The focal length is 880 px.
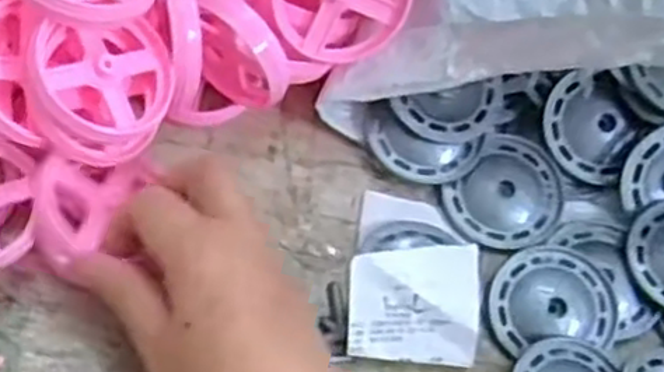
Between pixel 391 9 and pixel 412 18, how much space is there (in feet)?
0.039

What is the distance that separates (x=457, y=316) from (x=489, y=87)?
4.82 inches

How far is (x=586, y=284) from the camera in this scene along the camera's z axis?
434 mm

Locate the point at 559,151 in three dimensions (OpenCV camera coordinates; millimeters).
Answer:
(108, -16, 464)

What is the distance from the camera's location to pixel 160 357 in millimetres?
319

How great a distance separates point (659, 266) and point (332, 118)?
0.165 meters

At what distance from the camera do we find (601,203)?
468 millimetres

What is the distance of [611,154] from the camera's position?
46.4 centimetres

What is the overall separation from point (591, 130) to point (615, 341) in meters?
0.104

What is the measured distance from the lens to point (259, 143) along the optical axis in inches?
17.42

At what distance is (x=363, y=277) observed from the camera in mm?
383

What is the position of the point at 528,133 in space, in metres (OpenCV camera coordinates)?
(0.095, -0.025, 0.471)

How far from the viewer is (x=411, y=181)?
1.460ft

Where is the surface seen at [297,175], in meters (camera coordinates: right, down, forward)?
(-0.018, -0.005, 0.439)

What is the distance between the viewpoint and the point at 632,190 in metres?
0.458

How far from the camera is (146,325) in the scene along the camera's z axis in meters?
0.328

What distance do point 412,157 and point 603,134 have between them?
3.65 inches
